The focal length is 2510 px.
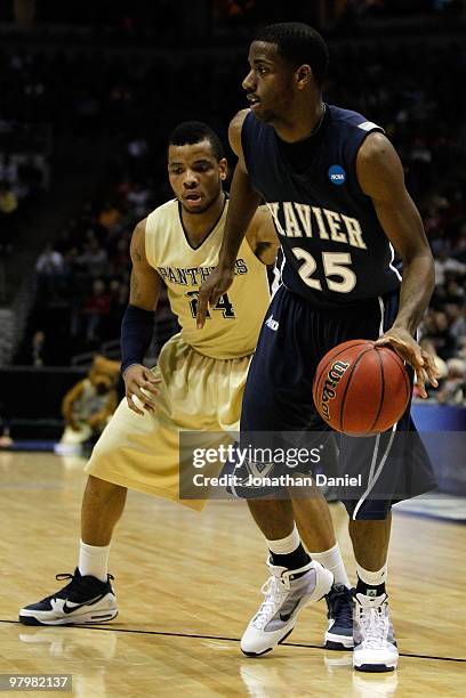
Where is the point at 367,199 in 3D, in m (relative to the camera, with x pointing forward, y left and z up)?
(6.92, -0.37, 0.41)

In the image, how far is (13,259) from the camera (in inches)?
1487

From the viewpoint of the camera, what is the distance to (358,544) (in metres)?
7.19

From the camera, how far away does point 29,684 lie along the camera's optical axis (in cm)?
634

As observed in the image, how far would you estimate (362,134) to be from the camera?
6.90 m

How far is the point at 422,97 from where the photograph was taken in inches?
1625

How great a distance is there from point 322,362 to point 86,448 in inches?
859

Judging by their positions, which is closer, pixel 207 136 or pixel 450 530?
pixel 207 136

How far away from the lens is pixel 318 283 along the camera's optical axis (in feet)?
23.7

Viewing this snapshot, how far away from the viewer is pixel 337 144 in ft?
22.8

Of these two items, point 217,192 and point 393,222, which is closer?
point 393,222

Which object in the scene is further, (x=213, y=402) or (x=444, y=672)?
(x=213, y=402)

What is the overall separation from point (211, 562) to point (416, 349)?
5.39m

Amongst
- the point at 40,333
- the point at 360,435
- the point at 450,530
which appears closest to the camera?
the point at 360,435

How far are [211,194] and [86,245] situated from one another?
90.4 feet

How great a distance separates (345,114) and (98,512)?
82.0 inches

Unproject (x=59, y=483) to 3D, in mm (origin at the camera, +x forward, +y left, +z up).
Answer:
(20547, 1418, -1100)

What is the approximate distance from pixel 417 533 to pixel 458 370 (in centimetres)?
552

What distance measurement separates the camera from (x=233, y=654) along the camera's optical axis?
295 inches

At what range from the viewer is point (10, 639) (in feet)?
25.2

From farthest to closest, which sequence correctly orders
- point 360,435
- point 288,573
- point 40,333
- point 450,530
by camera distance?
point 40,333, point 450,530, point 288,573, point 360,435

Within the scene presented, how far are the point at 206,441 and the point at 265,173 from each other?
1547mm

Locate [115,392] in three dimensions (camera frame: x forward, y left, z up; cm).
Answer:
(2745, 128, -48)
